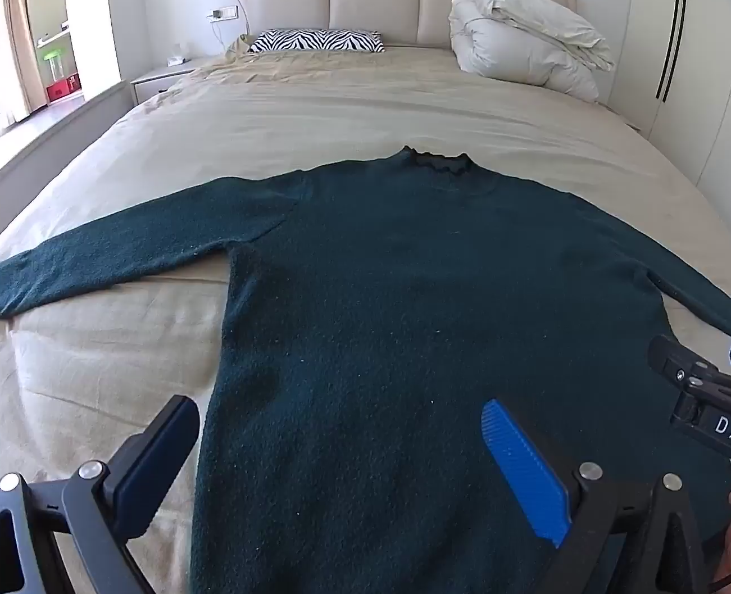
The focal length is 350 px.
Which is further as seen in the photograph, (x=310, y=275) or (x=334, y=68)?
(x=334, y=68)

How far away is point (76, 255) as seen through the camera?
0.972 feet

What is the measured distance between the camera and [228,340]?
0.245 m

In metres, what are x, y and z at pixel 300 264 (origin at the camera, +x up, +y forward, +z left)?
(0.028, 0.298, 0.056)

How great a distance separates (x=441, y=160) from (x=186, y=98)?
0.701 meters

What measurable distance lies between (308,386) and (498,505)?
0.494 feet

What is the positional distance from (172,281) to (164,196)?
0.537 feet

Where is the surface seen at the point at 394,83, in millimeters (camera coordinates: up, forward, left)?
(587, 826, -89)

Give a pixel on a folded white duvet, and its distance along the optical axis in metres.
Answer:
[523, 36], 0.901 metres

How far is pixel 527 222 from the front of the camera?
0.385m

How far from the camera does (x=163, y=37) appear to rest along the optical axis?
1.380 m

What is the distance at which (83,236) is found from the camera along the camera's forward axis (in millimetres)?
318

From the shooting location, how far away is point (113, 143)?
51.6 centimetres

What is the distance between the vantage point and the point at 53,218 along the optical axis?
13.60 inches

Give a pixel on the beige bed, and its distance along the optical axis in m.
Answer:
[281,104], 0.634 m

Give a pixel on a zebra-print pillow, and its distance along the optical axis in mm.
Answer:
(315, 40), 1212 mm

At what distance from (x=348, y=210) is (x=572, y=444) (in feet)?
1.004

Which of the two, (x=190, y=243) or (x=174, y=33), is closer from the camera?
(x=190, y=243)

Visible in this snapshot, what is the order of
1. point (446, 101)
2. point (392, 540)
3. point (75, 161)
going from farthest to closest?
point (446, 101), point (75, 161), point (392, 540)

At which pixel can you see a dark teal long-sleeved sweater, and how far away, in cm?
(394,312), 26.8 cm

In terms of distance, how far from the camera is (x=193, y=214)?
13.72 inches
